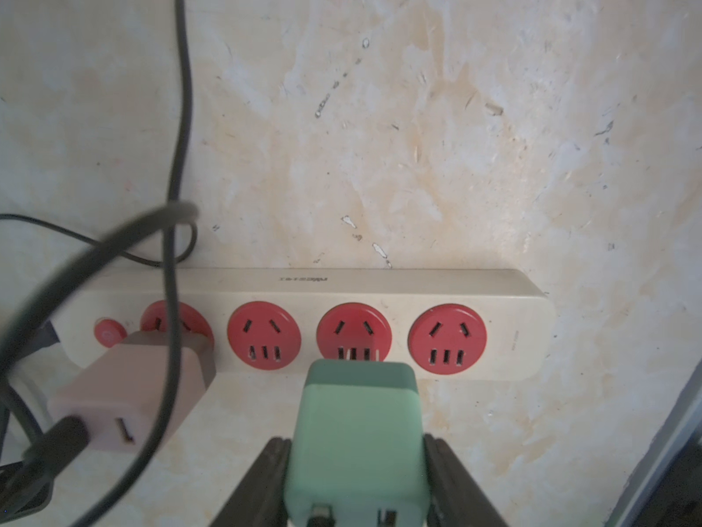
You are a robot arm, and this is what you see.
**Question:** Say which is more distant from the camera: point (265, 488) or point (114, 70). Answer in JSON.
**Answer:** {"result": "point (114, 70)"}

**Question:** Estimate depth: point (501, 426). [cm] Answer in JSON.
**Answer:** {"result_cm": 19.6}

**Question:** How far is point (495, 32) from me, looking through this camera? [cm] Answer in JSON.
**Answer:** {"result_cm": 12.4}

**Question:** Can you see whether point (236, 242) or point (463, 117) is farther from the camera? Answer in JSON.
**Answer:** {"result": "point (236, 242)"}

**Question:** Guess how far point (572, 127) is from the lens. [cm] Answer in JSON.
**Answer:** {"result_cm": 13.5}

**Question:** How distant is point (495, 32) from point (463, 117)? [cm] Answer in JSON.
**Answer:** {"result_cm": 3.0}

